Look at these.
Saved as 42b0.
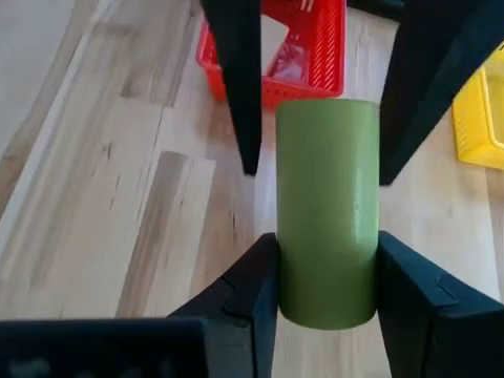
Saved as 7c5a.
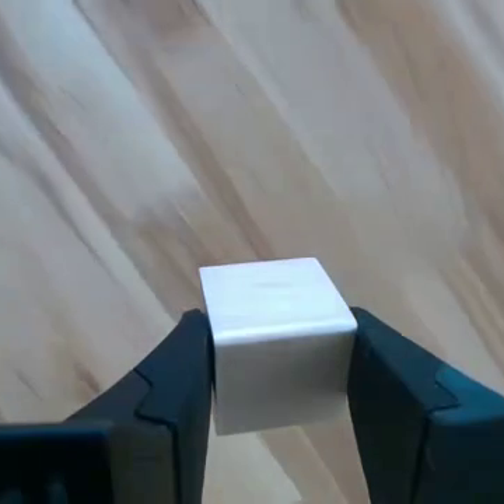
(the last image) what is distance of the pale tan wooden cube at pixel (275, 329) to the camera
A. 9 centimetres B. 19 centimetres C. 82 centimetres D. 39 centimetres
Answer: A.
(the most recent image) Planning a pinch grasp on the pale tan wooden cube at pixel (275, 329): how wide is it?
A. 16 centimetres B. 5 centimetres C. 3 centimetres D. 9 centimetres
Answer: C.
